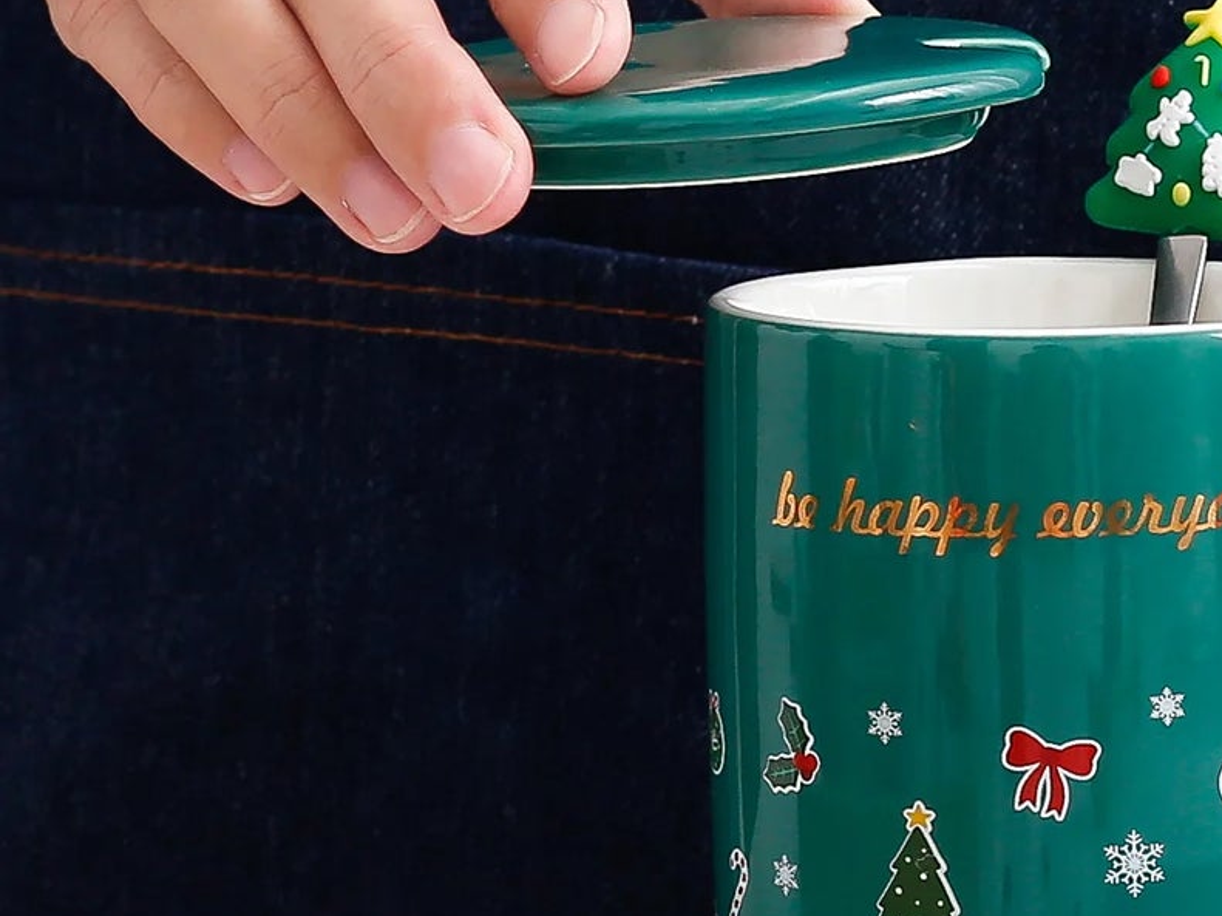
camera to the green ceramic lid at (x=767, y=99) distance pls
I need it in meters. 0.530 m
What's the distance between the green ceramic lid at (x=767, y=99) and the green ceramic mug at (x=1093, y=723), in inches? 3.4 in
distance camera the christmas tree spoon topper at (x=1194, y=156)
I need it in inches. 22.5 in
